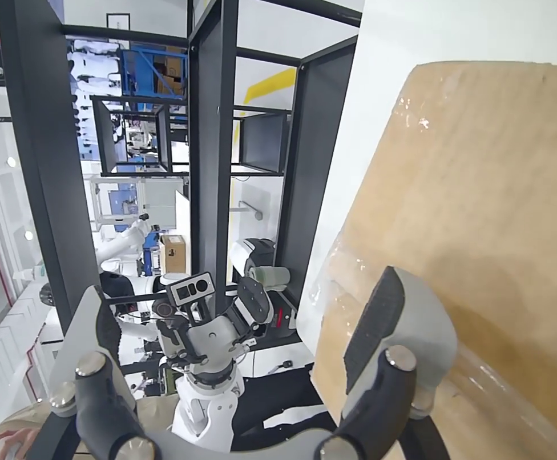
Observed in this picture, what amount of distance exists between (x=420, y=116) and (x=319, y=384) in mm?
212

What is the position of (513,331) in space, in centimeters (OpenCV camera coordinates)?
(9.0, 3.9, 10.6)

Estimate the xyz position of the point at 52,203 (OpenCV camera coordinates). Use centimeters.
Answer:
(-41.5, -4.8, 46.4)

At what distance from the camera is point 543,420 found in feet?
0.31

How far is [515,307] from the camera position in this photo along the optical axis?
0.11 metres

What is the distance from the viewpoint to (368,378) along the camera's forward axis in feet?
0.23

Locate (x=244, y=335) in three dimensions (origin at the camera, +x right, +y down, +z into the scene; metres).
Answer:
(-0.042, 0.127, 0.316)

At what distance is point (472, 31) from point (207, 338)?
41.2 cm

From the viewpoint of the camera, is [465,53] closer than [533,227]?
No

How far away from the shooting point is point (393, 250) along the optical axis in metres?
0.16

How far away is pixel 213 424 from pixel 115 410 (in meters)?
0.42

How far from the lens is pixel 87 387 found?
6.3cm

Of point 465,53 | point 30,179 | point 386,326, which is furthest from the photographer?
point 30,179

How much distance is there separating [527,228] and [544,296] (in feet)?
0.08

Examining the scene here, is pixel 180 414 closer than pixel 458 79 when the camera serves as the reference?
No

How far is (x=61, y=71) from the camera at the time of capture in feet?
1.86

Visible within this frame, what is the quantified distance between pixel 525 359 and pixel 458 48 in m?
0.30

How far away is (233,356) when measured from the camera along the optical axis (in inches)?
13.13

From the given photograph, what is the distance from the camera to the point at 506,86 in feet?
0.35

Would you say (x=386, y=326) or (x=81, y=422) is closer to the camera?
(x=81, y=422)

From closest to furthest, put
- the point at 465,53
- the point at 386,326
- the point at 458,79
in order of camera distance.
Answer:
1. the point at 386,326
2. the point at 458,79
3. the point at 465,53

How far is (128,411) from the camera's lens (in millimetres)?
60
